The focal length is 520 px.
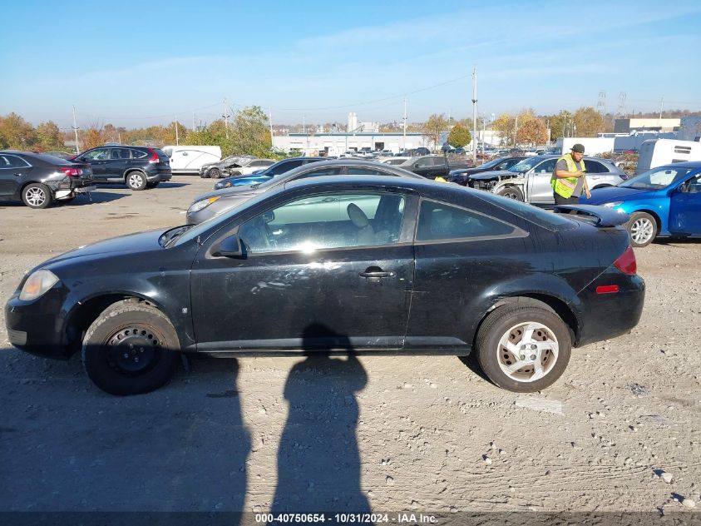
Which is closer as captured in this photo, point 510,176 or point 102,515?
point 102,515

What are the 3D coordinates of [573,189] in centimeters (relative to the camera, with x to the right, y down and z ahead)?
(373, -123, 873)

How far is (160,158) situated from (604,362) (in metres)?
20.4

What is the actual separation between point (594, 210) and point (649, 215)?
5.35m

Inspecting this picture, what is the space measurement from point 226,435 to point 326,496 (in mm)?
905

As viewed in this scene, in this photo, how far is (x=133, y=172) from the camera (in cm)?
2112

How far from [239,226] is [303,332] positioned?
3.00ft

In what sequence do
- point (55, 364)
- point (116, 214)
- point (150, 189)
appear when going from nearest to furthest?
point (55, 364)
point (116, 214)
point (150, 189)

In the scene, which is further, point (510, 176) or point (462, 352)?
point (510, 176)

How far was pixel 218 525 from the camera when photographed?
259cm

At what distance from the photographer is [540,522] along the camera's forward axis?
262 centimetres

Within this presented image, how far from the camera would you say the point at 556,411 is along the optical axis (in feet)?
12.1

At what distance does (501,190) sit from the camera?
14.2 metres

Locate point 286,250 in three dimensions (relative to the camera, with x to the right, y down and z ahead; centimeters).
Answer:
(-47, -9, 383)

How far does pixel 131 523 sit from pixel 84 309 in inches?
70.5

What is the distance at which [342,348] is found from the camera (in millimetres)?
3858

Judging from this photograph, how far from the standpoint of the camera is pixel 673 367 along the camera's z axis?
4.37 meters

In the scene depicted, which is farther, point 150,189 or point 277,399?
point 150,189

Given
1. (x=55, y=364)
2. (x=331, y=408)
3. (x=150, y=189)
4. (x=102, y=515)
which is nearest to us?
(x=102, y=515)

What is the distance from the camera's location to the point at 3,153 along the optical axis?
14099 mm

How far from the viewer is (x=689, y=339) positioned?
16.2 ft

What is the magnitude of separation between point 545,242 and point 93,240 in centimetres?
858

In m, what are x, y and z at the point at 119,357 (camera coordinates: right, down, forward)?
(-1.69, 0.69, 3.81)
